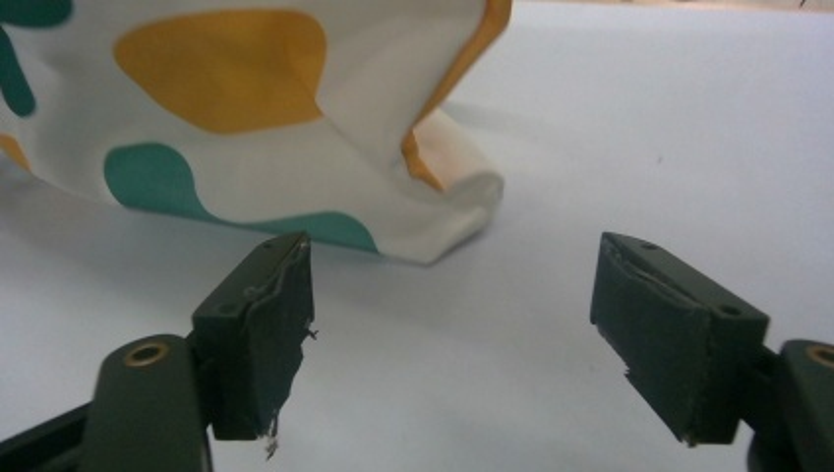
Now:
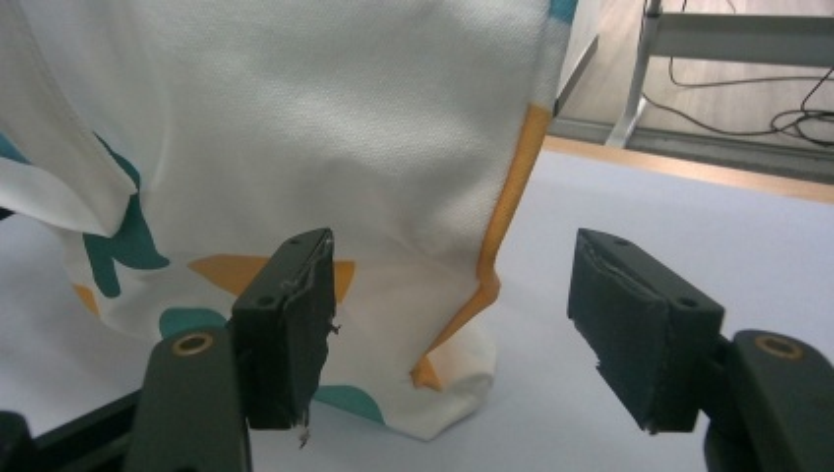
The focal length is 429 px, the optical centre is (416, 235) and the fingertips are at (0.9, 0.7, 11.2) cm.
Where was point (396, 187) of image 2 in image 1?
out of view
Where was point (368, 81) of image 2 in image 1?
out of view
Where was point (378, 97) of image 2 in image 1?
out of view
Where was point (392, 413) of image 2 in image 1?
[385, 236]
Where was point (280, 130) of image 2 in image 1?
out of view
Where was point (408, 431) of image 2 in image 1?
[404, 255]
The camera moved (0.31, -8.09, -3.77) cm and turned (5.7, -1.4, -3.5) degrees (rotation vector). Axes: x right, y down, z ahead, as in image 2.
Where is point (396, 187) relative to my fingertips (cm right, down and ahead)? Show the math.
In image 1: out of view, so can't triangulate
Estimated depth ≈ 12.6 cm
Right of the camera = (x − centre x) × depth ÷ focal length = (396 − 416) × 12.6 ÷ 429 = -0.6 cm
Down from the camera = (y − centre y) × depth ÷ focal length = (187 − 235) × 12.6 ÷ 429 = -1.4 cm
From the fingertips = (right, down, depth) − fingertips = (-0.6, -1.4, 12.6) − (0.9, 0.7, 11.2) = (-1.5, -2.1, 1.4) cm
Would the fingertips close on that exact spot? no
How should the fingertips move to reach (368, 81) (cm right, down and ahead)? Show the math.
In image 1: out of view, so can't triangulate
Estimated depth ≈ 13.2 cm
Right of the camera = (x − centre x) × depth ÷ focal length = (368 − 416) × 13.2 ÷ 429 = -1.5 cm
Down from the camera = (y − centre y) × depth ÷ focal length = (81 − 235) × 13.2 ÷ 429 = -4.7 cm
From the fingertips = (right, down, depth) − fingertips = (-1.5, -4.7, 13.2) − (0.9, 0.7, 11.2) = (-2.4, -5.4, 2.0) cm
Would the fingertips close on that exact spot? no
